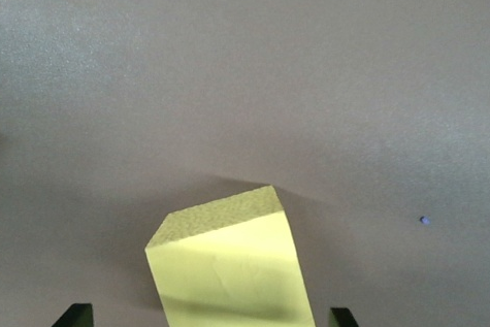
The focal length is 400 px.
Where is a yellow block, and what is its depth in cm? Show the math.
Location: (223, 257)
Edge pixels: (162, 302), (298, 266)
Size in the image = sqrt((298 - 162)^2 + (302 - 266)^2) = 141 px
Actual size ≈ 5.8 cm
Distance from the camera = focal length * actual size / size in the image = 400 * 5.8 / 141 = 16.5 cm
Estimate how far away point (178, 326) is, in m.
0.169
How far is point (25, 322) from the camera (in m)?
0.233
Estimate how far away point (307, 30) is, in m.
0.205
